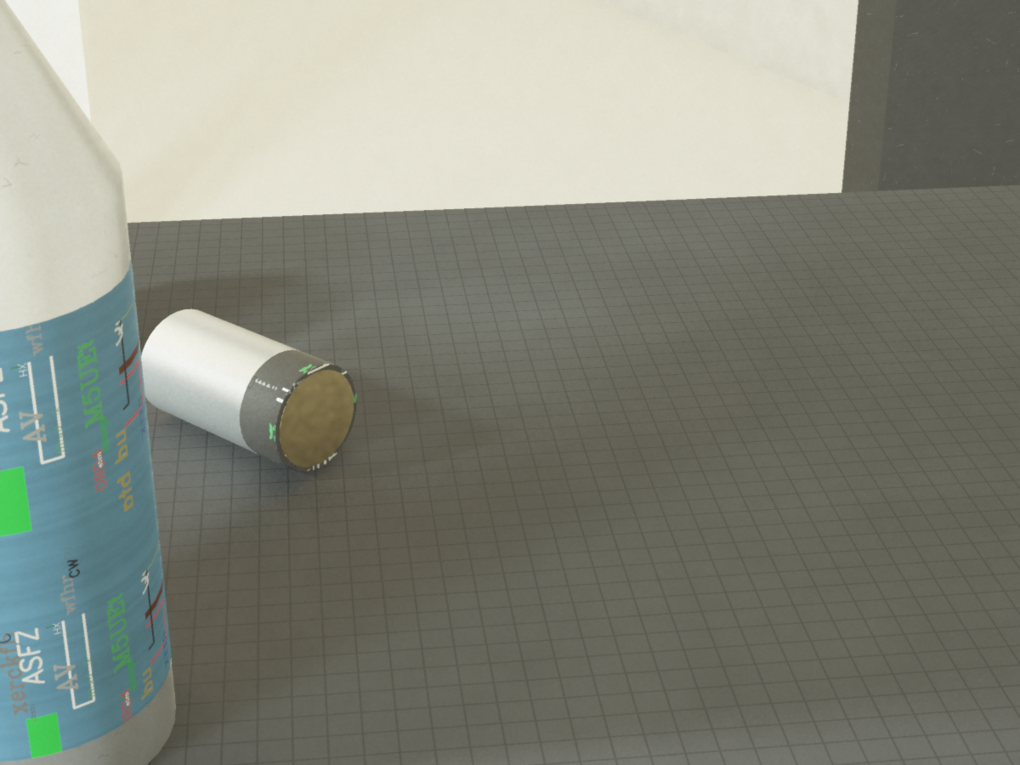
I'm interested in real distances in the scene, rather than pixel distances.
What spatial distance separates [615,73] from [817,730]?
3.24 m

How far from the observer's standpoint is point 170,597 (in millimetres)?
467

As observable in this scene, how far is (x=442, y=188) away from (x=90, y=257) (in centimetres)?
264.8

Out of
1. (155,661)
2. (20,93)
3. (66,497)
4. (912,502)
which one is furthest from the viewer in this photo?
(912,502)

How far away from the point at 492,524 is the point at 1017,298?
0.801ft

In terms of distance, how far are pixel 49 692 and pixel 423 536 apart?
13.9 cm

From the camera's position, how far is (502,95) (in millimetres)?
3444

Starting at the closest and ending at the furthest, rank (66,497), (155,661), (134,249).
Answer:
1. (66,497)
2. (155,661)
3. (134,249)

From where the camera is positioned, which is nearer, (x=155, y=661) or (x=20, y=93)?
(x=20, y=93)

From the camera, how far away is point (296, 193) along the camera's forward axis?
295.9cm

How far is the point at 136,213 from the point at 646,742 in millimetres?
2566

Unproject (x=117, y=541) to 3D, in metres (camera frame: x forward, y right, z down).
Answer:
(0.377, -0.083, 0.033)

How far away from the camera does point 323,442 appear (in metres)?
0.53

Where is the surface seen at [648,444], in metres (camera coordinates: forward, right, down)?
(0.542, 0.042, 0.019)

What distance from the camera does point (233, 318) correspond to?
625mm

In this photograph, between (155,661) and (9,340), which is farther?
(155,661)

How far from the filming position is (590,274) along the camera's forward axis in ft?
2.17

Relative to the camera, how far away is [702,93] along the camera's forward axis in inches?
136.20

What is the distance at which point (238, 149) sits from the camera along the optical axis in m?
3.16

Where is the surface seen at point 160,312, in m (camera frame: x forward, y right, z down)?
(0.630, -0.123, -0.025)

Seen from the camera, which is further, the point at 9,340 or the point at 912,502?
the point at 912,502

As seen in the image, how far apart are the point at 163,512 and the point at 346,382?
0.07 metres

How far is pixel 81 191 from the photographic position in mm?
346
